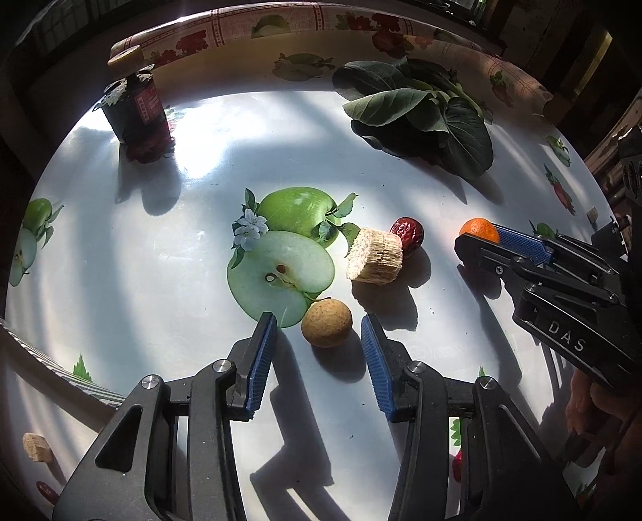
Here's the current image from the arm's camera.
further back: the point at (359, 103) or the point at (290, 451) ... the point at (359, 103)
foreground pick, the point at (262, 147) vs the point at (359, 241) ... the point at (359, 241)
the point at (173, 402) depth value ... 6.2 cm
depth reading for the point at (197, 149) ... 16.9 cm
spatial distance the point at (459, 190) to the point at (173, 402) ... 23.2 cm
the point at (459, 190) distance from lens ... 18.0 cm
